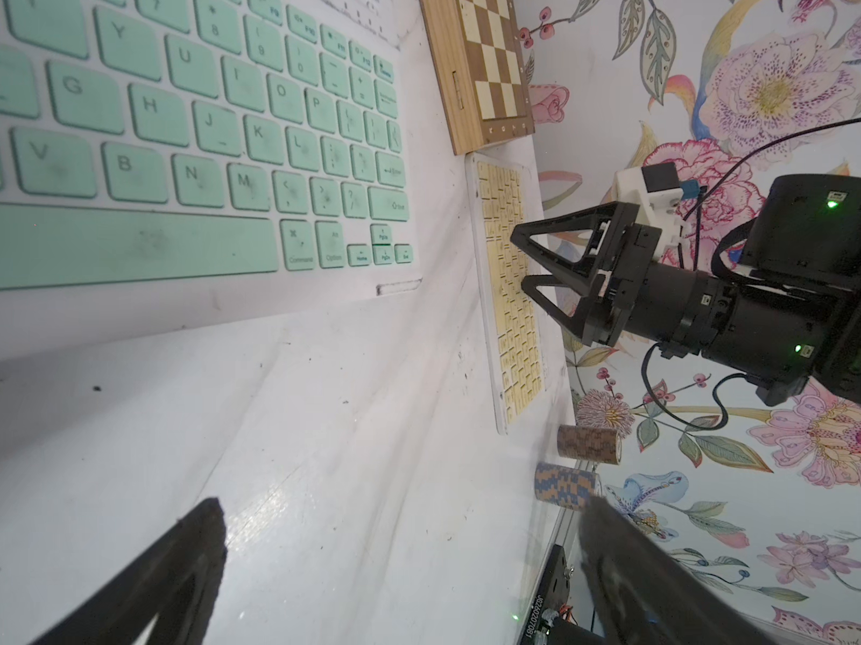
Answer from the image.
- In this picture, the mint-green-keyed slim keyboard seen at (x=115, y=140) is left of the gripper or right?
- Hmm, left.
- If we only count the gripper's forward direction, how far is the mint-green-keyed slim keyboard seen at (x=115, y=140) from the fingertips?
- Estimated 4.6 cm.
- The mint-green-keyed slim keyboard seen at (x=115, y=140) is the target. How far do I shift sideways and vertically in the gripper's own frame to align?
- Go 7.9 cm to the left and 8.3 cm up.
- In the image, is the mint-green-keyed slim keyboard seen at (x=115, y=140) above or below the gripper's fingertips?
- In the image, the mint-green-keyed slim keyboard seen at (x=115, y=140) is above the gripper's fingertips.
